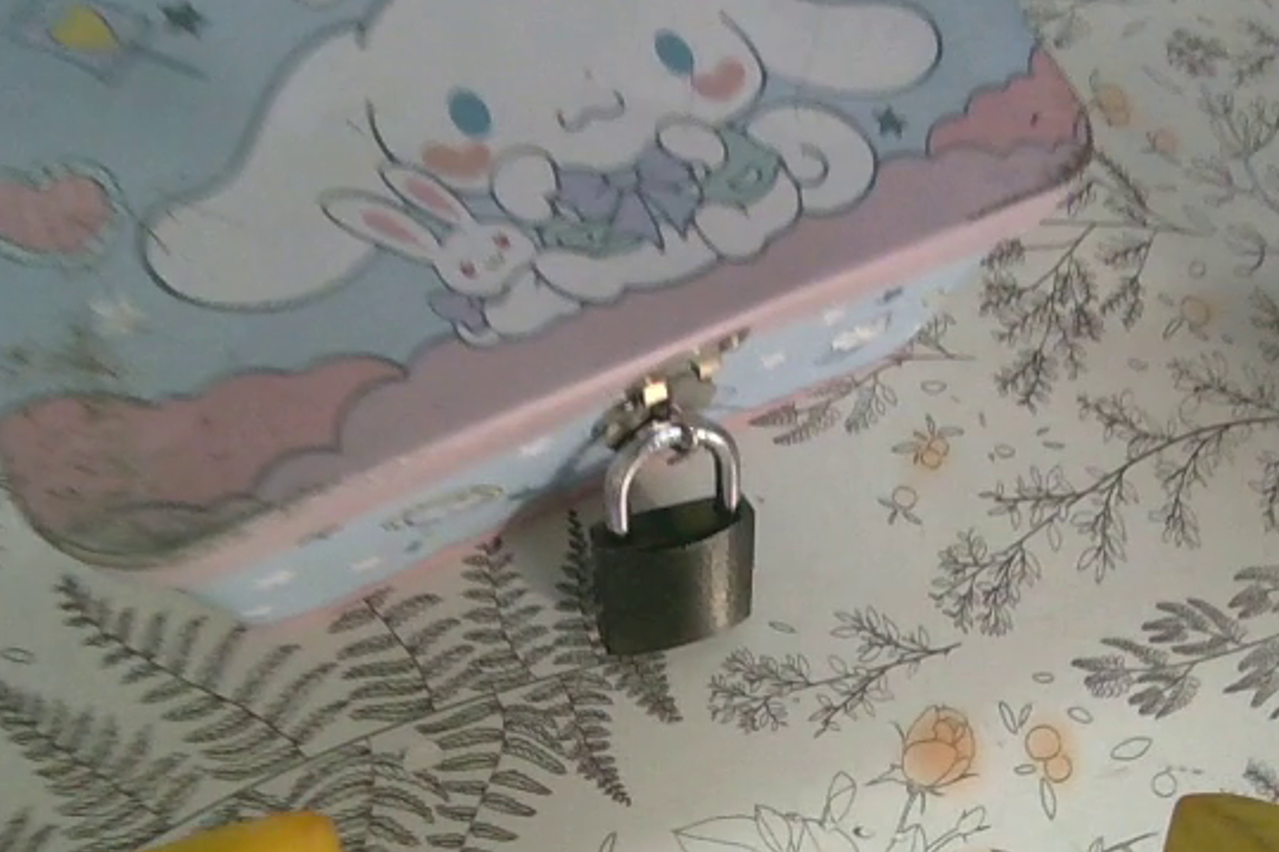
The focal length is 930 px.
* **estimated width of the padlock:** 3.1 cm
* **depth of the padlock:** 17.2 cm
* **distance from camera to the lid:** 12.6 cm
